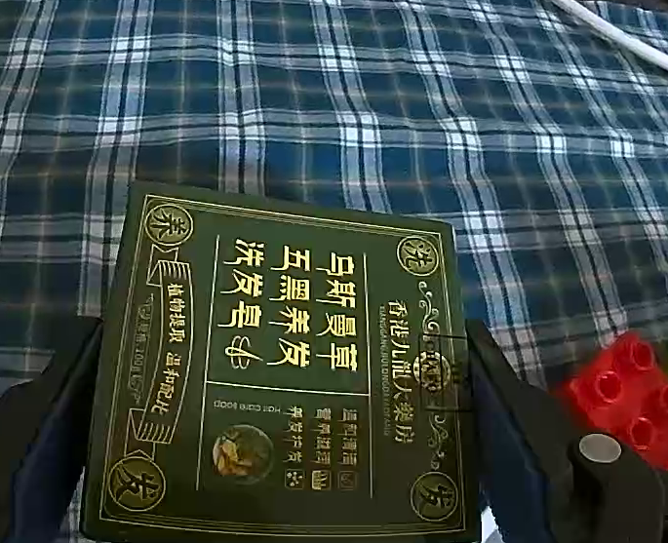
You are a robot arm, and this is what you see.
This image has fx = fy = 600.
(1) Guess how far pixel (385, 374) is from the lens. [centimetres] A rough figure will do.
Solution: 10
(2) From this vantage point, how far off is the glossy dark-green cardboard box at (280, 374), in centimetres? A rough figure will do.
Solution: 10
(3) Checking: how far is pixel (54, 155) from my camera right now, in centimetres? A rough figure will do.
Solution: 16
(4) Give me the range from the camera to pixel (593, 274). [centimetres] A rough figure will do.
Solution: 19
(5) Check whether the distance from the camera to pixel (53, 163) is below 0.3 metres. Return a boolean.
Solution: true
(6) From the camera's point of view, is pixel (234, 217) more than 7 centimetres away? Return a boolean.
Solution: true
